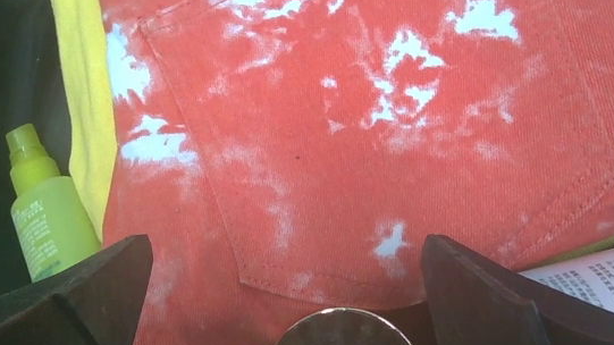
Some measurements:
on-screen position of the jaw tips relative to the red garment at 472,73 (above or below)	Below.
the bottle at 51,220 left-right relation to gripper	Left.
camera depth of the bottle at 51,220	23.1 centimeters.
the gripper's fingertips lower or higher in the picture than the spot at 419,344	Higher.
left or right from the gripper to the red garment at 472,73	Right.
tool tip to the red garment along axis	6.1 centimeters.
